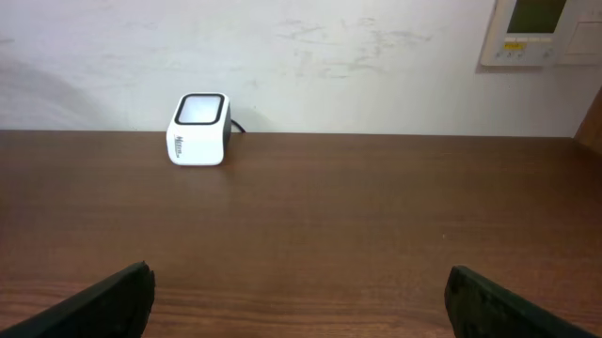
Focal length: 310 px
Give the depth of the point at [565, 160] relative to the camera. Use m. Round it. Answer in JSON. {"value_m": 0.54}
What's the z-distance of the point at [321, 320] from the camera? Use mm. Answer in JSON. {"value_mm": 264}
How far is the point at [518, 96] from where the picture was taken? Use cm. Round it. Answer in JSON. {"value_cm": 58}
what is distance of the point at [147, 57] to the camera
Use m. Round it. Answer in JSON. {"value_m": 0.56}
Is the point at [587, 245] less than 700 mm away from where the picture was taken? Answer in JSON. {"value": true}
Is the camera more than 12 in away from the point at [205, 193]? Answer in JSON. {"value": true}
